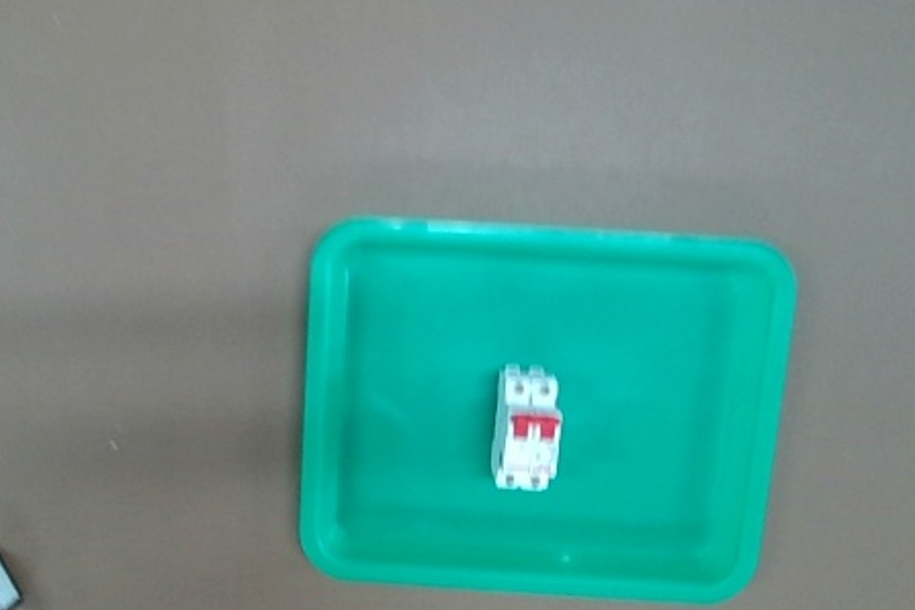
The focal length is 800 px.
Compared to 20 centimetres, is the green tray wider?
Yes

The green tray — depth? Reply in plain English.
The camera is 57.0 centimetres from the green tray.

